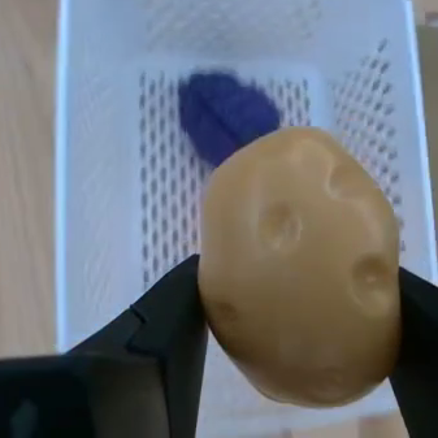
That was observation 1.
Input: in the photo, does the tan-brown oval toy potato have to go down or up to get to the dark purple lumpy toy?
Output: up
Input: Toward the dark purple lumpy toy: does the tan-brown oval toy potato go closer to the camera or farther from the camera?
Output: farther
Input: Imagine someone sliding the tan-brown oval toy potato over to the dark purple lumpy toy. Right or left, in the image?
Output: left
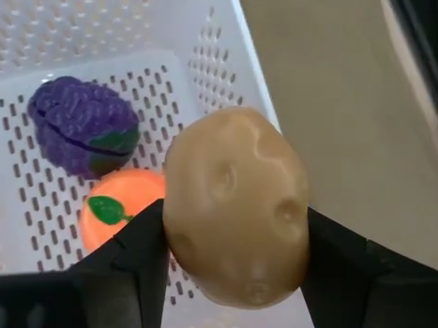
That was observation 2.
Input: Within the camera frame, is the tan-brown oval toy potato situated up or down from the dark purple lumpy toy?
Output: down
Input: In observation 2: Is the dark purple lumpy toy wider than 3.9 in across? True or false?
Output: false
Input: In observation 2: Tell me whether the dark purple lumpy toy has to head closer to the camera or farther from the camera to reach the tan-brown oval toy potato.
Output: closer
